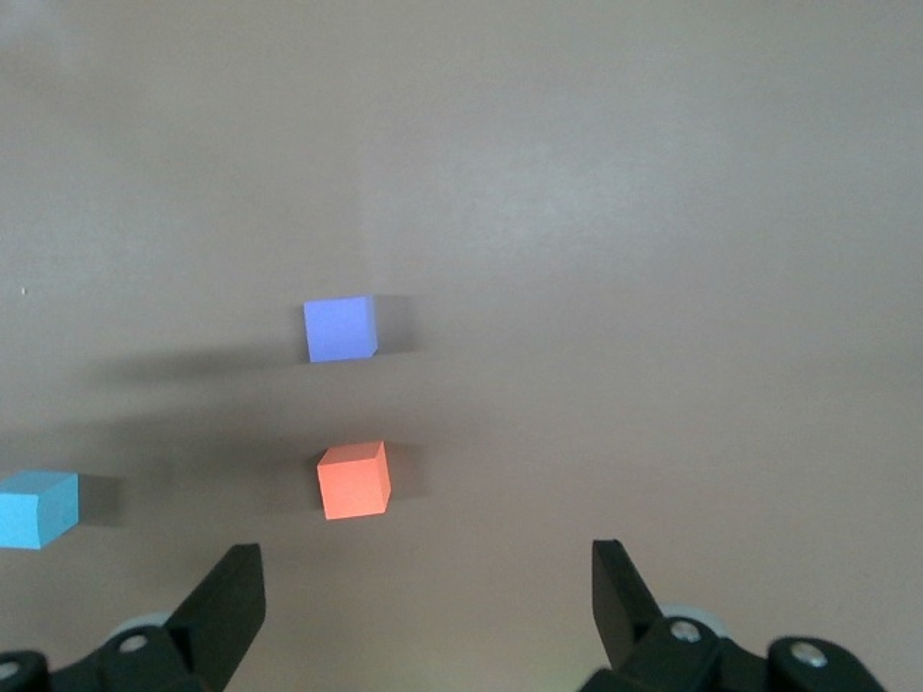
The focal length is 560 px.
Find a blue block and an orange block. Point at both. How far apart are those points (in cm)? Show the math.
Blue block: pixel (39, 500), depth: about 57.3 cm
Orange block: pixel (354, 479), depth: about 57.6 cm
Gap across the image: about 32.7 cm
Depth gap = 57.6 - 57.3 = 0.3 cm
Straight-line distance = sqrt(gap across the image^2 + depth gap^2) = sqrt(32.7^2 + 0.3^2) = 32.7 cm
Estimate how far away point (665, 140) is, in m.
0.581
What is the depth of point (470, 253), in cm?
59.8
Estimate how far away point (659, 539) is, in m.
0.653
